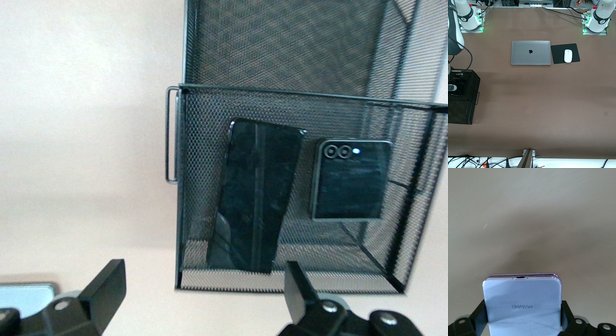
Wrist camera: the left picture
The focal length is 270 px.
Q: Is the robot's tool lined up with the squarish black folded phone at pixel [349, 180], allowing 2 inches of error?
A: No.
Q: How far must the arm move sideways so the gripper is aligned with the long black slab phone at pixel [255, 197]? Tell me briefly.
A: 1.6 inches right, approximately.
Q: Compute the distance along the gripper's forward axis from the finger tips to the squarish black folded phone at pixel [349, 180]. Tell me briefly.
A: Approx. 3.9 inches.
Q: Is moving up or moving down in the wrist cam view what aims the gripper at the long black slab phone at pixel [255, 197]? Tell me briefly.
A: That's a move up.
